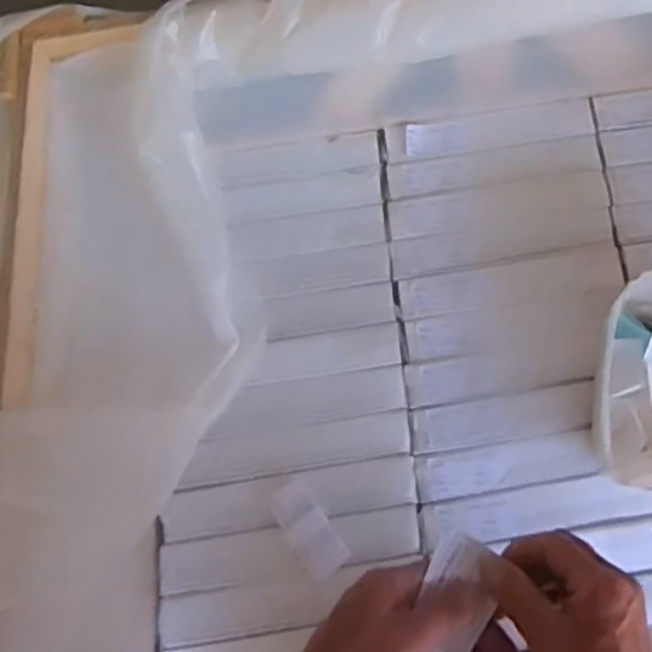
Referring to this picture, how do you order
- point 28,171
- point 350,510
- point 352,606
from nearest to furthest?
1. point 352,606
2. point 28,171
3. point 350,510

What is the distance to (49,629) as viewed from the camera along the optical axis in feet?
2.436

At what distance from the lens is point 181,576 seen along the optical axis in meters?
1.021

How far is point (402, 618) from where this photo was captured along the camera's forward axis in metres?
0.432

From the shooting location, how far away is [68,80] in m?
0.874

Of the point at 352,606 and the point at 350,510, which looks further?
the point at 350,510

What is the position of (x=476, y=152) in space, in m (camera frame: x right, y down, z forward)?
(0.224, -0.256, 1.045)

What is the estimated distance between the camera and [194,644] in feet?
3.275

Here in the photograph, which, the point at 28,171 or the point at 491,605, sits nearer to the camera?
the point at 491,605

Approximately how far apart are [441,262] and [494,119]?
0.227m

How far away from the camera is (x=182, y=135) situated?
0.854 meters

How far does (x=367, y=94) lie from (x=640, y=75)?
415 mm

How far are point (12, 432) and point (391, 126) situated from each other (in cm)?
62.9

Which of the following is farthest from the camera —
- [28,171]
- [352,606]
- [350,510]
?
[350,510]

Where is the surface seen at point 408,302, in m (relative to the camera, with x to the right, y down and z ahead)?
(0.122, -0.035, 1.033)

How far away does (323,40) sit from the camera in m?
0.786

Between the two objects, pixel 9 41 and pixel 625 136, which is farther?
pixel 625 136

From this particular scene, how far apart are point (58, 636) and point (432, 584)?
0.427m

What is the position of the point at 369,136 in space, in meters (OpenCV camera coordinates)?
(0.072, -0.289, 1.105)

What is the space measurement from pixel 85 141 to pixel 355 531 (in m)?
0.558

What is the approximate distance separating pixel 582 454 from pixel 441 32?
551mm

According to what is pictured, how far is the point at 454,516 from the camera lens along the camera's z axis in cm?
95.8

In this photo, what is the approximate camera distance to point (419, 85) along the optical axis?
1063 mm
